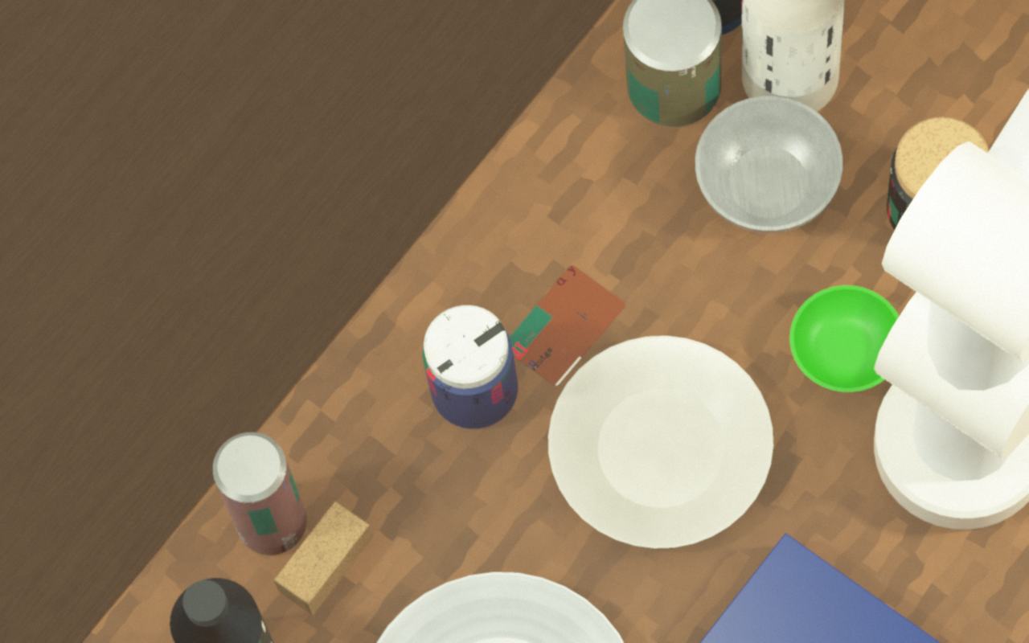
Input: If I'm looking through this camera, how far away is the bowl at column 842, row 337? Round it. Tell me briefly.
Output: Estimated at 8 feet.
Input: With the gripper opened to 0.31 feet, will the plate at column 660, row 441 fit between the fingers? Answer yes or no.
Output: No
